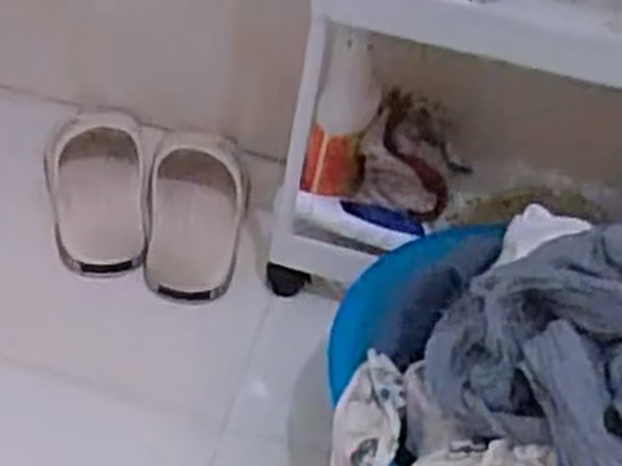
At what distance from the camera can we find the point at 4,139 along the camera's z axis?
48.88 inches

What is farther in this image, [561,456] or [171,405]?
[171,405]

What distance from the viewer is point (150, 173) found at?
1094 mm

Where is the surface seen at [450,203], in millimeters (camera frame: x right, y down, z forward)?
(143, -31, 1088)

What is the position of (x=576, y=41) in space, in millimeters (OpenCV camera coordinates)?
(201, -147, 805)

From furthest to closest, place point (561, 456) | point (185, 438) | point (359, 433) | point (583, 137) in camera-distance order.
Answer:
1. point (583, 137)
2. point (185, 438)
3. point (359, 433)
4. point (561, 456)

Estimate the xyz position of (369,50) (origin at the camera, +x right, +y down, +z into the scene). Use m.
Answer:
(0.054, -0.174, 0.984)

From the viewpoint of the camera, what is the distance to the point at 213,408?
0.938 m

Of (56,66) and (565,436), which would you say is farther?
(56,66)

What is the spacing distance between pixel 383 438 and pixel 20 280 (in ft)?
1.394

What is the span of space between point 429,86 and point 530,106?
0.102 m

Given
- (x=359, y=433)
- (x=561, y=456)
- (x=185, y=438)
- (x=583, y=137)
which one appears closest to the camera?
(x=561, y=456)

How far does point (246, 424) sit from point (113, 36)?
568mm

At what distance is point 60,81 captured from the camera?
4.107ft

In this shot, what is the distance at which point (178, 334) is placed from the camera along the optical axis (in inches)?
38.40

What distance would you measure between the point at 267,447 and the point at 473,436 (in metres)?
0.316

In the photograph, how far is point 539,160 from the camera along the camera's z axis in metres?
1.062

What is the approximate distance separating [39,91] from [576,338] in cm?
80.6

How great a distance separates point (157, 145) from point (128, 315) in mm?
233

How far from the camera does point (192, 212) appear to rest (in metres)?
1.089

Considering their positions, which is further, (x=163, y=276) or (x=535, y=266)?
(x=163, y=276)

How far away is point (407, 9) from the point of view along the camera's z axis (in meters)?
0.794

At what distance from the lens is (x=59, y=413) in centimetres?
90.3
